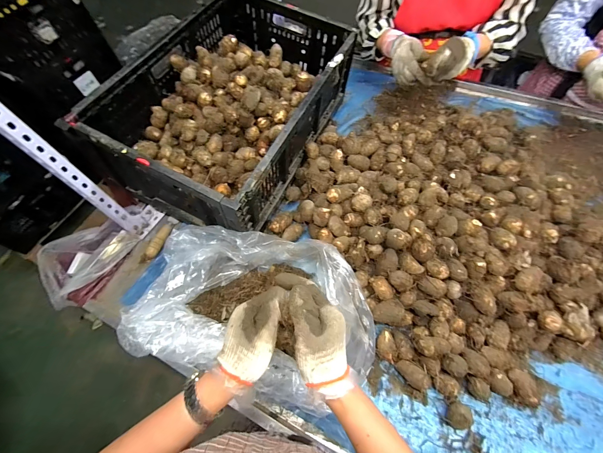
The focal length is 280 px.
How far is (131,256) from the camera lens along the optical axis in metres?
0.701

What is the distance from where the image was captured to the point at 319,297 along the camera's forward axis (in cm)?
34.5

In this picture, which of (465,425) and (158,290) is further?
(158,290)

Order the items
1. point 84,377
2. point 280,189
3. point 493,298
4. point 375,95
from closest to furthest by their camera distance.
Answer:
1. point 493,298
2. point 280,189
3. point 375,95
4. point 84,377

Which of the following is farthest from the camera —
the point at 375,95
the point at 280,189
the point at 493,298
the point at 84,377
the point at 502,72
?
the point at 84,377

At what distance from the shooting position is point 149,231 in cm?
73.3

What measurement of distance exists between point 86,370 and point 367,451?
1763mm

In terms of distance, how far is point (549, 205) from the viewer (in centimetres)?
62.8

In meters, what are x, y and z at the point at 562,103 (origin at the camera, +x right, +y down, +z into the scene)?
(0.761, -0.360, 0.818)

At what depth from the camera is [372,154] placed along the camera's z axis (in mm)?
728

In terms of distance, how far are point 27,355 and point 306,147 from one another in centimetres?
198.7

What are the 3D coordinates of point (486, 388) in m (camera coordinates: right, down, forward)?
(0.324, 0.283, 0.491)

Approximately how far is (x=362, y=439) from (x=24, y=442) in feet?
6.471

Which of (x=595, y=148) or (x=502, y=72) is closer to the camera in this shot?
(x=595, y=148)

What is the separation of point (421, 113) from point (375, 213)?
0.384 meters

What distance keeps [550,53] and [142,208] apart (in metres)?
1.176

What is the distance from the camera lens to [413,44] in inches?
27.70

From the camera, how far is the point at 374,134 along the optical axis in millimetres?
787

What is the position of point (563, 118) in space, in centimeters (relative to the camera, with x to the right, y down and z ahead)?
(74.6, -30.7, 79.7)

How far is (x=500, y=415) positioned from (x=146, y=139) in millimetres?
952

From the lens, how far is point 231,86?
701 mm

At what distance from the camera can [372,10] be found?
2.634ft

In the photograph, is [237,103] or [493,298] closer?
[493,298]
